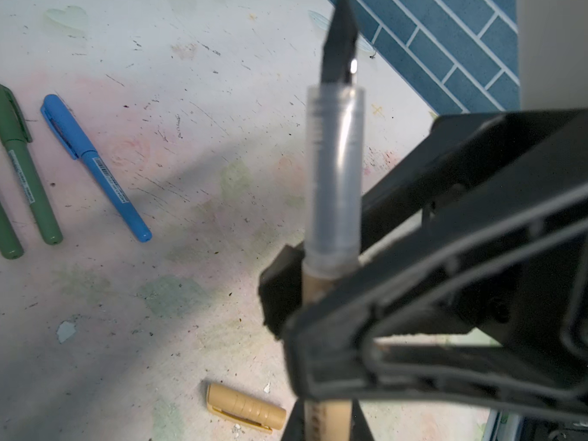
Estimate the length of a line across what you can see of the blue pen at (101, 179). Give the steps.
Physical size: about 13.8 cm
Endpoints: (45, 98), (145, 241)
Apparent size = sqrt((145 - 45)^2 + (241 - 98)^2) = 174 px
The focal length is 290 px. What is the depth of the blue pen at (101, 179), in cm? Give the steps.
Distance = focal length * physical size / apparent size = 290 * 13.8 / 174 = 23.0 cm
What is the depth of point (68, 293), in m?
0.198
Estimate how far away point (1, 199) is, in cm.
20.5
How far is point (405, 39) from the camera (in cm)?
53.2
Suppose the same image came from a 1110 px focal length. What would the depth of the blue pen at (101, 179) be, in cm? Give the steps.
Distance = focal length * physical size / apparent size = 1110 * 13.8 / 174 = 88.0 cm
